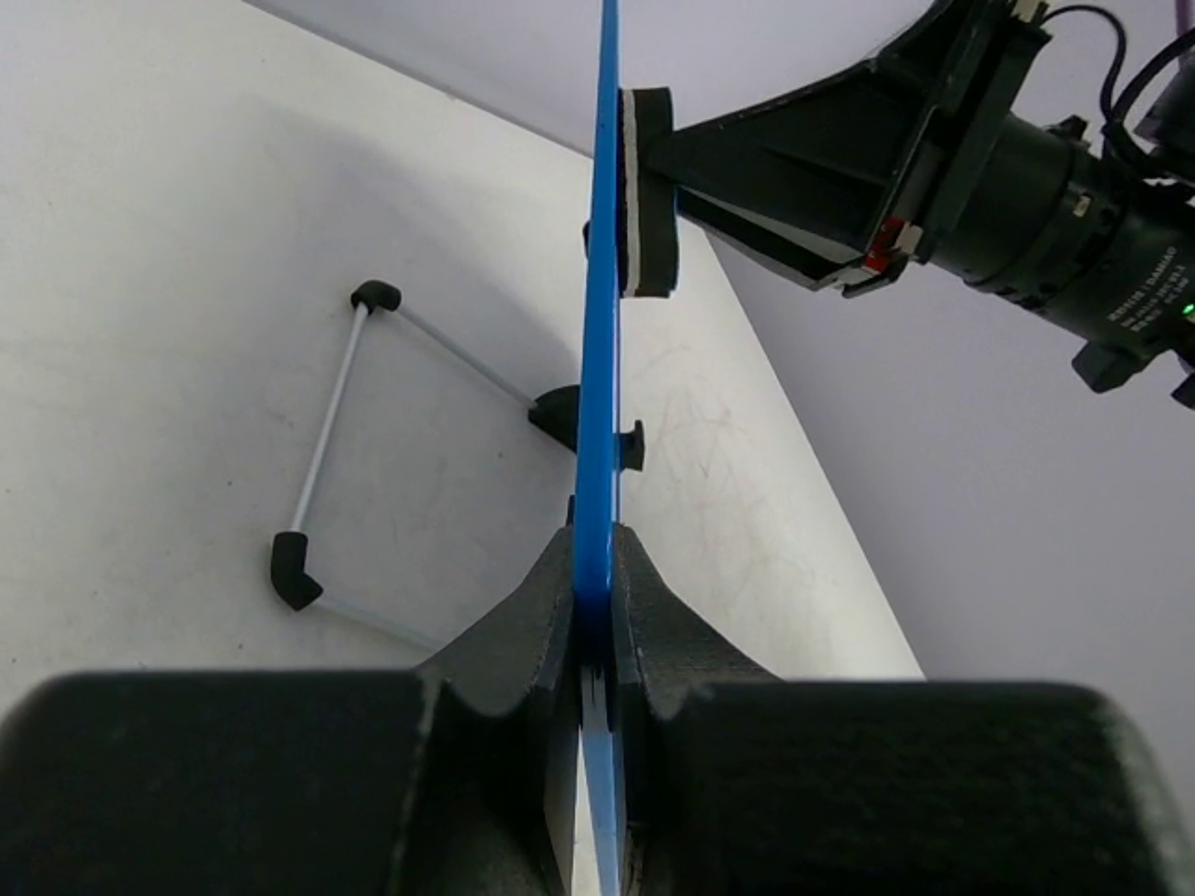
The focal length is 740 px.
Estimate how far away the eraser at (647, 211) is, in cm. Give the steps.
Real size ≈ 6.8 cm
Edge pixels: (643, 90), (650, 295)
Size in the image = √((650 − 643)² + (295 − 90)²) = 205 px
Distance = focal length × real size / size in the image = 740 × 6.8 / 205 = 24.5 cm
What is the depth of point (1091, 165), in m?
0.244
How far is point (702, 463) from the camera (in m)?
0.539
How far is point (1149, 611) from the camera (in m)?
0.701
